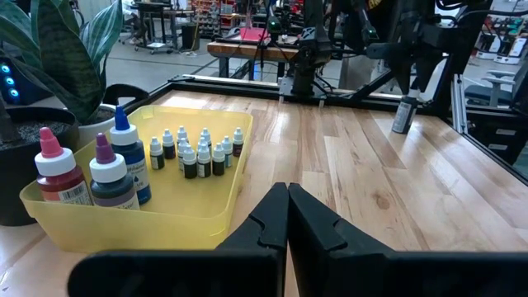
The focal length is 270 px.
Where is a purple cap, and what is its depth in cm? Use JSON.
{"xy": [105, 157], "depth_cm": 22.2}
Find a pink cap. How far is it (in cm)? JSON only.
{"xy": [50, 147], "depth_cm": 22.6}
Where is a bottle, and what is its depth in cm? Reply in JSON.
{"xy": [61, 181], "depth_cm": 23.2}
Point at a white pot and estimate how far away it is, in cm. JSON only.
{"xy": [88, 131], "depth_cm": 34.1}
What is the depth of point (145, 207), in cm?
31.9
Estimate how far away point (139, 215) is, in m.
0.217
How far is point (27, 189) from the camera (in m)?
0.228
